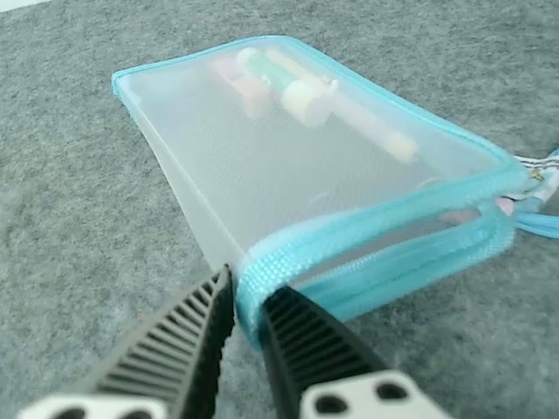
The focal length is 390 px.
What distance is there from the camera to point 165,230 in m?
0.211

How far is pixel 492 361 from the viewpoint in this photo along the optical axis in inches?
6.08

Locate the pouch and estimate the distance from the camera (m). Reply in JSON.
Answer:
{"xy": [289, 166], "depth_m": 0.185}

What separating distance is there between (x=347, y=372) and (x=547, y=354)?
11.6 centimetres

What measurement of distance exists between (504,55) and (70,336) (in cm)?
29.7

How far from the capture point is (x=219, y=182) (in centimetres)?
17.9

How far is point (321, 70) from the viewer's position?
235 mm

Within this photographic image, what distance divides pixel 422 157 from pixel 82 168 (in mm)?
197

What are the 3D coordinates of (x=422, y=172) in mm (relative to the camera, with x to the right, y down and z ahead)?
(64, -18, 175)

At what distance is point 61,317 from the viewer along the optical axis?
0.635ft

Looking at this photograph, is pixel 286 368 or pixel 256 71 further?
pixel 256 71

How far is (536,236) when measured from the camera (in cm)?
17.2

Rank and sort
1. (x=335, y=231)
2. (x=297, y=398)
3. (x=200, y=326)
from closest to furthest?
(x=297, y=398)
(x=200, y=326)
(x=335, y=231)

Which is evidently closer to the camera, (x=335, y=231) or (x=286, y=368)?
(x=286, y=368)

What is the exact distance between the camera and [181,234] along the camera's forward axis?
0.208 metres

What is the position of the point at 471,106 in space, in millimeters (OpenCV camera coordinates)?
(114, -62, 233)

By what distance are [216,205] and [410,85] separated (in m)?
0.159

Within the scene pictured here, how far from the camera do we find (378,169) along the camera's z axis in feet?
0.586
